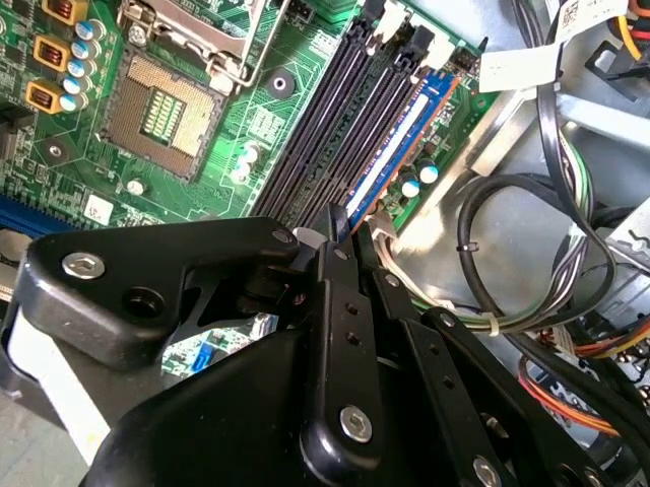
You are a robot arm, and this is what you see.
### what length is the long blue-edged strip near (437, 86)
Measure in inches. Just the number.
2.5

